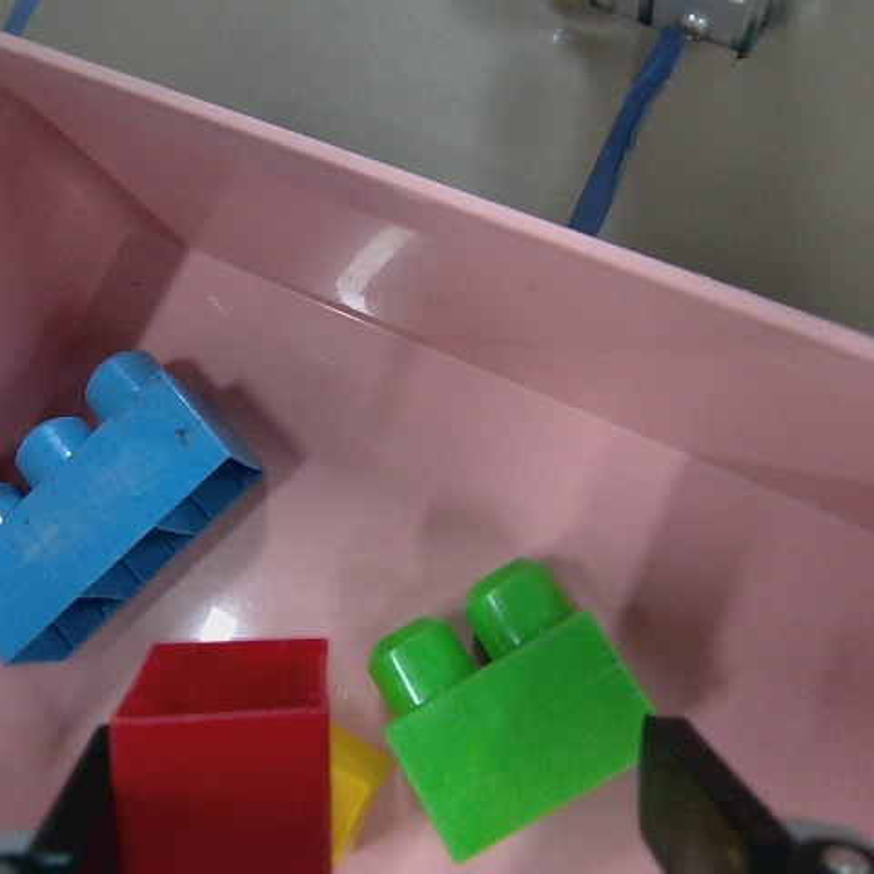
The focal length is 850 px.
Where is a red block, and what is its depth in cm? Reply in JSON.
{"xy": [221, 723], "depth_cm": 12.6}
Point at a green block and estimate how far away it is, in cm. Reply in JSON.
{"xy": [505, 741], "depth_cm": 21.5}
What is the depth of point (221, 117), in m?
0.191
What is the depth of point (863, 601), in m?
0.231
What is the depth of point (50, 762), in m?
0.280
